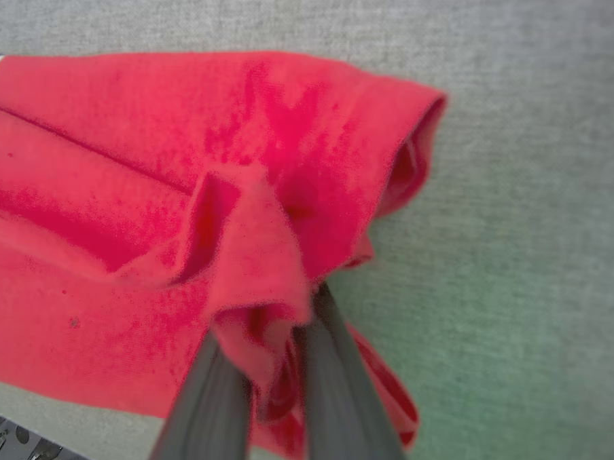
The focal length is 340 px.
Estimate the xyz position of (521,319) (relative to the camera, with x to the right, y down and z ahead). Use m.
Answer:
(0.052, 0.022, 0.086)

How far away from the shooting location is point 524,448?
90mm

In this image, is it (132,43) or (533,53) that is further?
(132,43)

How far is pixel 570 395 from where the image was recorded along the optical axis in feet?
0.280

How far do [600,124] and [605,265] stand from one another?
0.103ft

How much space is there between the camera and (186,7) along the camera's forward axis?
93mm

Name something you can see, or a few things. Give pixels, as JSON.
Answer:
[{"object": "garment", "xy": [77, 188]}]

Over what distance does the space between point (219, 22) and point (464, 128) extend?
7.2cm

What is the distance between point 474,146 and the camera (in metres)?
0.082

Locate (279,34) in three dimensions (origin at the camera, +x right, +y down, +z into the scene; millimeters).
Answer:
(-7, -53, 88)

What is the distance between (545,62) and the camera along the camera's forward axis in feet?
0.253

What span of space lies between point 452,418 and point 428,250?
46 mm

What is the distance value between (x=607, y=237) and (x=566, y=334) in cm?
2.4

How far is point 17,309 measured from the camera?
0.122 m

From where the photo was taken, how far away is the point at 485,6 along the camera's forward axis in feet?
0.256

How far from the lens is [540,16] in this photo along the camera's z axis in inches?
3.01
